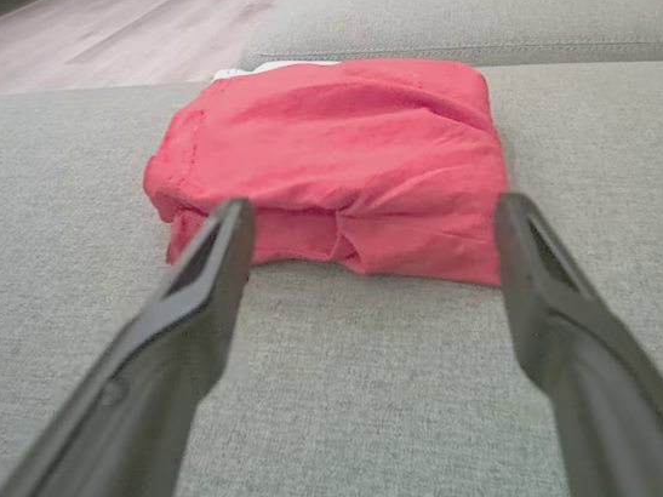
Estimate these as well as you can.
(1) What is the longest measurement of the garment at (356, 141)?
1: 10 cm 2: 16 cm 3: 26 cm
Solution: 2: 16 cm
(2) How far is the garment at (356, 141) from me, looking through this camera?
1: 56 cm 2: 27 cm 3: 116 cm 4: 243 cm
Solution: 2: 27 cm
